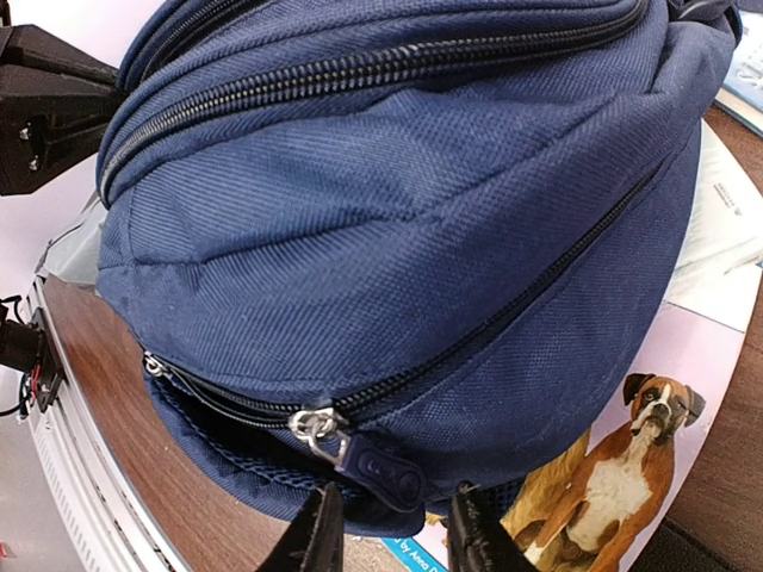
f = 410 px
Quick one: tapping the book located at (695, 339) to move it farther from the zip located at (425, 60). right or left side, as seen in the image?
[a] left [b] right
a
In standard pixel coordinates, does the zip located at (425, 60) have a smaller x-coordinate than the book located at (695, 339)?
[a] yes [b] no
a
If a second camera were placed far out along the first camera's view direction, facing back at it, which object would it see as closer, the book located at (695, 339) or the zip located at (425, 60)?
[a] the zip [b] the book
b
